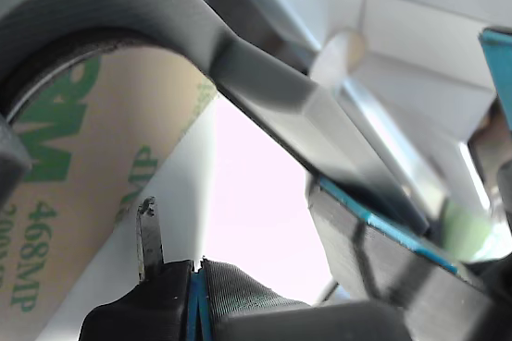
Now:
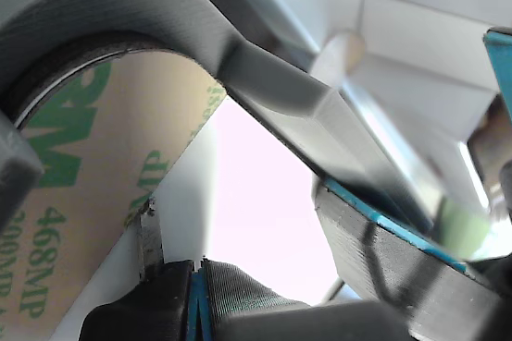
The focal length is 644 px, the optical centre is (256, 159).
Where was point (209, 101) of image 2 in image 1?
[199, 97]
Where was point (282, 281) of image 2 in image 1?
[277, 278]
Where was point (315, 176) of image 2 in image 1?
[308, 175]
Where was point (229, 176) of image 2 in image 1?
[221, 172]
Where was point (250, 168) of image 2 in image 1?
[243, 165]
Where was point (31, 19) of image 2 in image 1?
[22, 16]
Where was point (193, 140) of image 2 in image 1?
[185, 137]
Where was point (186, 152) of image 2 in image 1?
[177, 148]
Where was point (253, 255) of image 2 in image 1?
[246, 252]
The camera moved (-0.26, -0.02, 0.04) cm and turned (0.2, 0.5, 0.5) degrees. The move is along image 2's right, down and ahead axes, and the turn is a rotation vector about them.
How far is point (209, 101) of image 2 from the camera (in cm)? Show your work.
In image 1: (199, 97)
Lens distortion: small
Corrected for the turn = (199, 97) rotated by (-0.2, -0.5, -0.5) degrees = (193, 100)
Disparity in x = 193 - 209 = -16 px
Pixels from centre = 193 - 256 = -63 px
Depth = (focal length * move right - pixels from centre * move ahead) / disparity = (644 * (-0.26) - (-63) * 0.04) / (-16) = (-167.44 - (-2.52)) / (-16) = -164.92 / (-16) = 10.3 cm
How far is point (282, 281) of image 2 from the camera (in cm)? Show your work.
In image 1: (277, 278)
Lens distortion: small
Corrected for the turn = (277, 278) rotated by (-0.2, -0.5, -0.5) degrees = (272, 280)
Disparity in x = 272 - 282 = -10 px
Pixels from centre = 272 - 256 = 16 px
Depth = (focal length * move right - pixels from centre * move ahead) / disparity = (644 * (-0.26) - 16 * 0.04) / (-10) = (-167.44 - 0.64) / (-10) = -168.08 / (-10) = 16.8 cm
